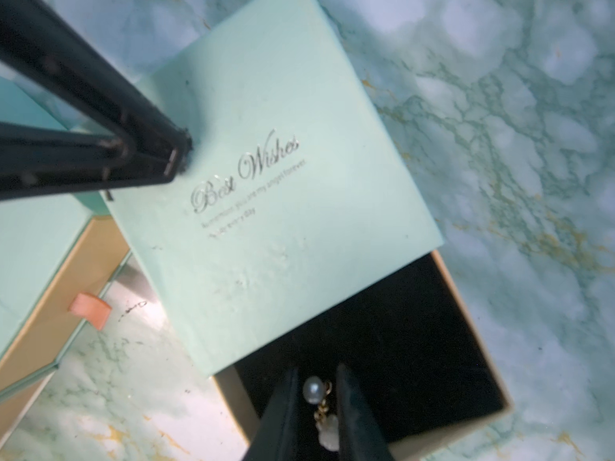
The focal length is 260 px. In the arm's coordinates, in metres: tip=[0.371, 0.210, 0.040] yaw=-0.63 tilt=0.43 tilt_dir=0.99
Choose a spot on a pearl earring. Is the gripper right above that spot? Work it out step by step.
Pearl earring: pixel (313, 387)
Where the gripper would land: (310, 382)
Error right in the image ~ 0.001 m
Error up in the image ~ -0.002 m
Image right, in the arm's axes = (cos(yaw), sin(yaw)) = (cos(-0.63), sin(-0.63)) = (0.808, -0.589)
Image up, in the arm's axes = (-sin(yaw), cos(yaw)) = (0.589, 0.808)
Move = error right * image right + error up * image up = 0.001 * (0.808, -0.589) + (-0.002) * (0.589, 0.808) = (0.000, -0.002) m
Goal = tip + move = (0.371, 0.210) + (0.000, -0.002) = (0.371, 0.208) m
Distance to move = sqrt(0.000**2 + (-0.002)**2) = 0.002 m
Lined up (within 0.02 m)? 0.002 < 0.02, so yes
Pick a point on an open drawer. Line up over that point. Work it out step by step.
Open drawer: pixel (427, 348)
Where the gripper would land: (310, 382)
Error right in the image ~ 0.039 m
Error up in the image ~ 0.014 m
Image right, in the arm's axes = (cos(yaw), sin(yaw)) = (cos(-0.63), sin(-0.63)) = (0.808, -0.589)
Image up, in the arm's axes = (-sin(yaw), cos(yaw)) = (0.589, 0.808)
Move = error right * image right + error up * image up = 0.039 * (0.808, -0.589) + 0.014 * (0.589, 0.808) = (0.040, -0.012) m
Goal = tip + move = (0.371, 0.210) + (0.040, -0.012) = (0.411, 0.198) m
Distance to move = sqrt(0.040**2 + (-0.012)**2) = 0.042 m
Lined up to begin with (within 0.02 m)? 0.042 >= 0.02, so no
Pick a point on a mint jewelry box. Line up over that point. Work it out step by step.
Mint jewelry box: pixel (264, 229)
Where the gripper would land: (310, 382)
Error right in the image ~ -0.016 m
Error up in the image ~ 0.051 m
Image right, in the arm's axes = (cos(yaw), sin(yaw)) = (cos(-0.63), sin(-0.63)) = (0.808, -0.589)
Image up, in the arm's axes = (-sin(yaw), cos(yaw)) = (0.589, 0.808)
Move = error right * image right + error up * image up = -0.016 * (0.808, -0.589) + 0.051 * (0.589, 0.808) = (0.017, 0.051) m
Goal = tip + move = (0.371, 0.210) + (0.017, 0.051) = (0.388, 0.261) m
Distance to move = sqrt(0.017**2 + 0.051**2) = 0.054 m
Lined up to begin with (within 0.02 m)? 0.054 >= 0.02, so no
